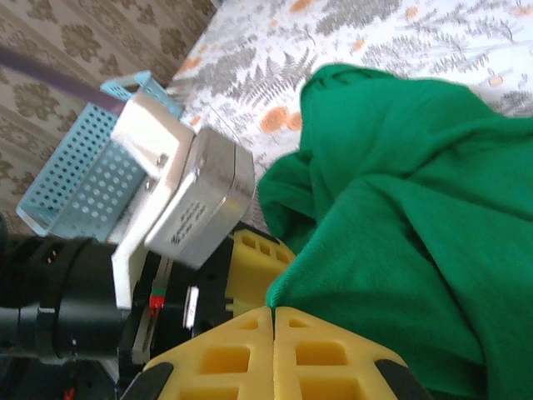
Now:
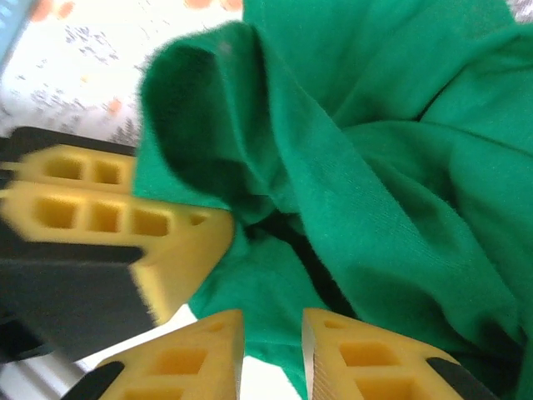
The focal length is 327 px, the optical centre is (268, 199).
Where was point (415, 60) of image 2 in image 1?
[401, 151]
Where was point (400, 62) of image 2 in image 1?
[392, 153]
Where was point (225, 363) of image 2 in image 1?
on the gripper
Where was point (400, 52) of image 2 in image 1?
[391, 146]
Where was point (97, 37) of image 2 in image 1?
hidden
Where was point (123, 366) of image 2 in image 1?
on the gripper
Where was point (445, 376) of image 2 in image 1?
on the gripper
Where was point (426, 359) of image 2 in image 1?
on the gripper
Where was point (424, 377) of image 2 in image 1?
on the gripper
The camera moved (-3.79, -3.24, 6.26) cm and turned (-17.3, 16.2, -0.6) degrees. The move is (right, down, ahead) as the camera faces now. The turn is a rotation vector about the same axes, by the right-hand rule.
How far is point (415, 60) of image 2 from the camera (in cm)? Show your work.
In image 1: (401, 151)
Lens distortion: small
With the camera's turn undone = (401, 151) rotated by (17.3, -16.2, 0.6) degrees = (310, 50)
Disparity in x = 310 - 415 = -105 px
Pixels from centre = 310 - 268 = 42 px
Depth = (focal length * move right - pixels from centre * move ahead) / disparity = (327 * (-3.79) - 42 * 6.26) / (-105) = (-1239.33 - 262.92) / (-105) = -1502.25 / (-105) = 14.3 cm
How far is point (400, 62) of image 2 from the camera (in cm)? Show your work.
In image 1: (392, 153)
Lens distortion: small
With the camera's turn undone = (392, 153) rotated by (17.3, -16.2, 0.6) degrees = (301, 52)
Disparity in x = 301 - 400 = -99 px
Pixels from centre = 301 - 268 = 33 px
Depth = (focal length * move right - pixels from centre * move ahead) / disparity = (327 * (-3.79) - 33 * 6.26) / (-99) = (-1239.33 - 206.58) / (-99) = -1445.91 / (-99) = 14.6 cm
